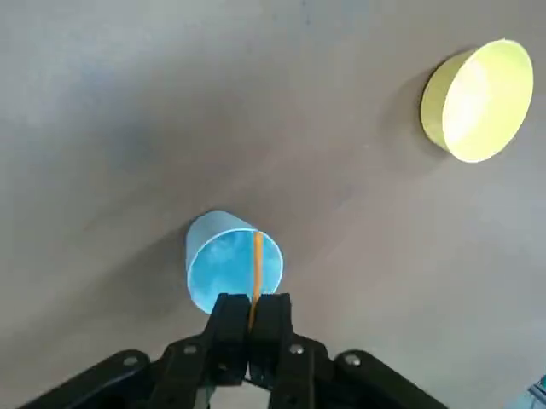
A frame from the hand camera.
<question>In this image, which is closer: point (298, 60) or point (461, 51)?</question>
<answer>Point (298, 60).</answer>
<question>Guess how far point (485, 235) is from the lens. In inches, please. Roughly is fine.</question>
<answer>19 inches.</answer>
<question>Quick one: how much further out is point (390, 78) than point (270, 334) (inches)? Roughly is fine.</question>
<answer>9 inches.</answer>
